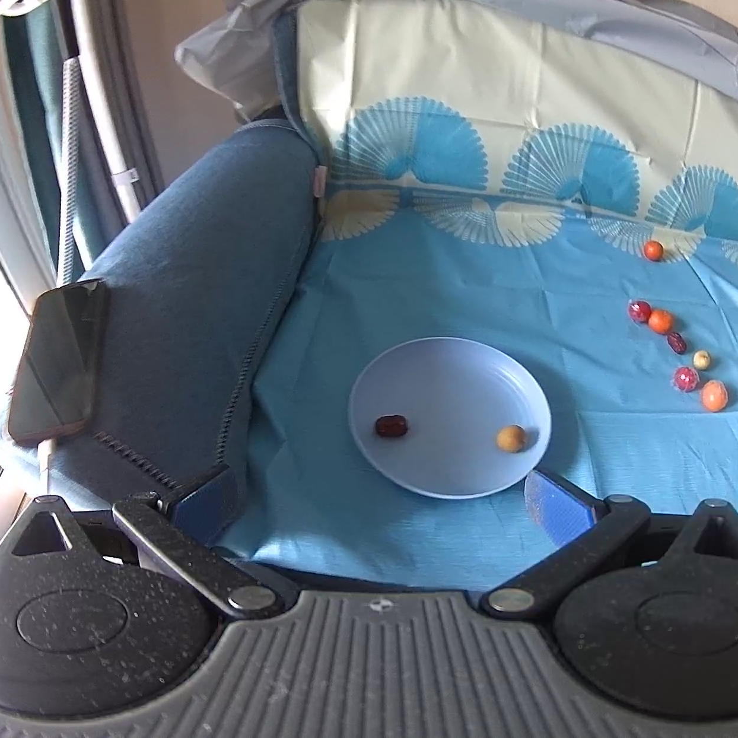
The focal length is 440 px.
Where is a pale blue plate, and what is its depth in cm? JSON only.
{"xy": [458, 391], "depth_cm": 45.4}
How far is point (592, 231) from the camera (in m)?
0.680
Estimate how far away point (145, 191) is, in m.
0.871
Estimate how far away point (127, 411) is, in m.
0.271
